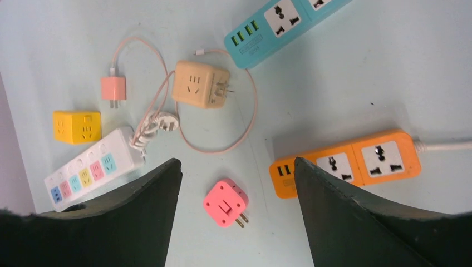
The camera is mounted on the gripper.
**If you rotated the image a full 360 degrees, which side of the beige cube socket would the teal power strip located at (285,18) be on, right or left?**
Right.

**If the beige cube socket shifted slightly left in the frame, would the horizontal distance between the beige cube socket and the white power strip located at (110,158) shrink?**
Yes.

**If this scene were split into depth-ordered layers for compositing, would the layer for the white power strip located at (110,158) sit below the layer for the teal power strip located at (285,18)?**
Yes.

**Where would you grab the white power strip located at (110,158), its left or right side, to pull it out toward the nearest side edge of the image?**
Left.

**If the image were displayed upside down on a monitor, which of the teal power strip located at (285,18) or the white power strip located at (110,158) would a viewer see further down the screen?**
The teal power strip.

